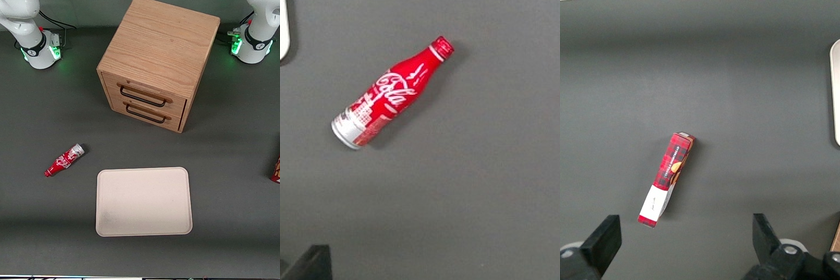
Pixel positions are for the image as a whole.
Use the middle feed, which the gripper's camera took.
From this photo, how wide is the bottle at pixel (392, 93) (inches)? A rough figure will do. Answer: 2
Longest side of the bottle at pixel (392, 93) — how long (inches)? A rough figure will do. Answer: 7
Work out how far the bottle at pixel (392, 93) is from the camera's viewpoint. (in inches) A rough figure will do. Answer: 21
